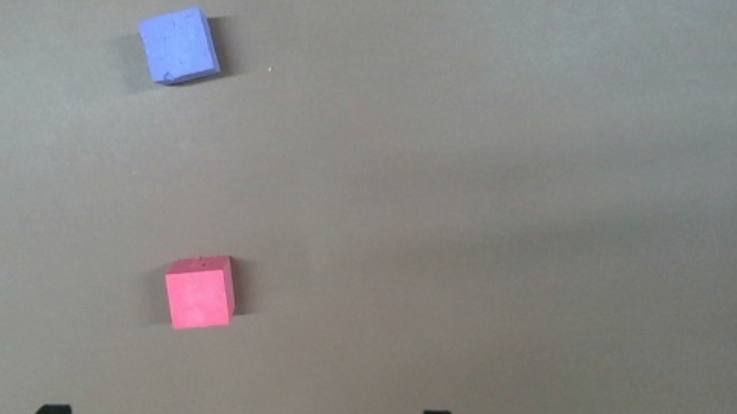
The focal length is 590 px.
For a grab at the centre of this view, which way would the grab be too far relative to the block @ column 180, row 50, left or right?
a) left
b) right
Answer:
b) right
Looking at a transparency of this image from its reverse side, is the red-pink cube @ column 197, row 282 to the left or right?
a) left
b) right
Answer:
b) right
